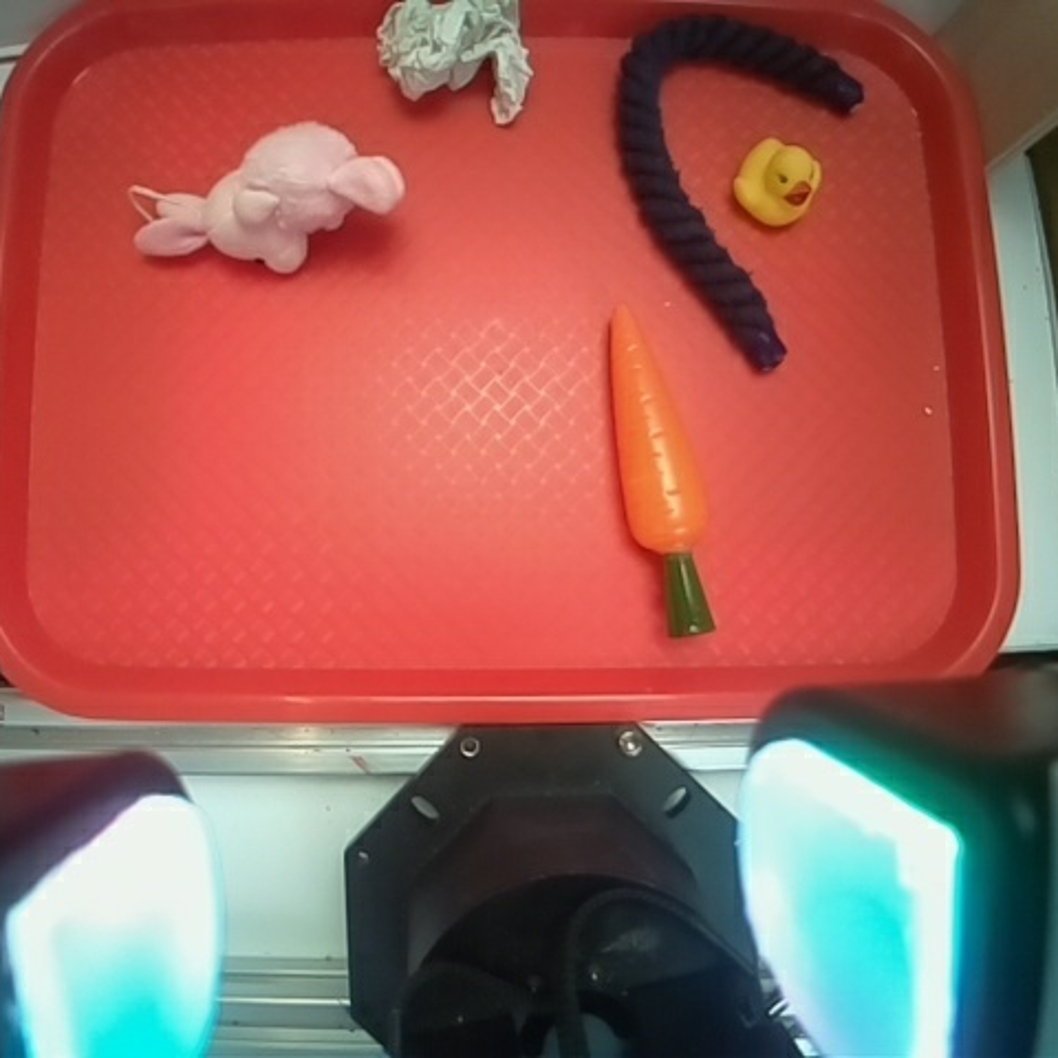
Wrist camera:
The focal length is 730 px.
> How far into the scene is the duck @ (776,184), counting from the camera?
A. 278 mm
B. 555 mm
A
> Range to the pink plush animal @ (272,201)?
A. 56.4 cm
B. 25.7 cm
B
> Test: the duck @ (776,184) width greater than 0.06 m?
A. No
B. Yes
A
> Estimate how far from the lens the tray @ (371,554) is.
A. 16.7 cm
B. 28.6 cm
B
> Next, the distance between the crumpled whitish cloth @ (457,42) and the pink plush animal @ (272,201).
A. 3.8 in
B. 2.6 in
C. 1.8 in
A
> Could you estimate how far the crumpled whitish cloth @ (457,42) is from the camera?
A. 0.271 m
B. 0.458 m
A
